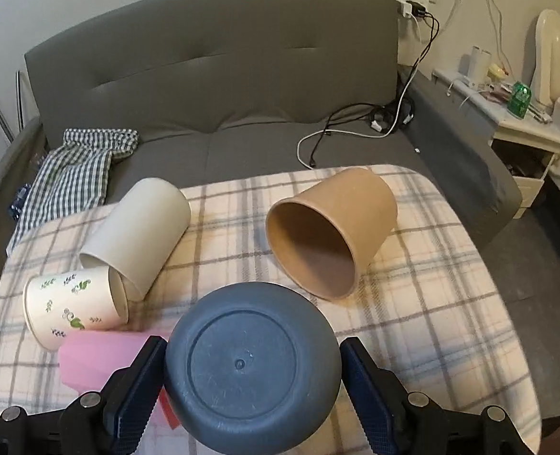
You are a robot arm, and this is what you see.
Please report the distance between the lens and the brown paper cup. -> 11.0 inches
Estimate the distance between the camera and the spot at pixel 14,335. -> 8.1 inches
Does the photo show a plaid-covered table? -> yes
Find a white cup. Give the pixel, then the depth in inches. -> 143,233, 8.8 inches
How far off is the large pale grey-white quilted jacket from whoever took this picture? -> not in view
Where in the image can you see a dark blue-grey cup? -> 249,374
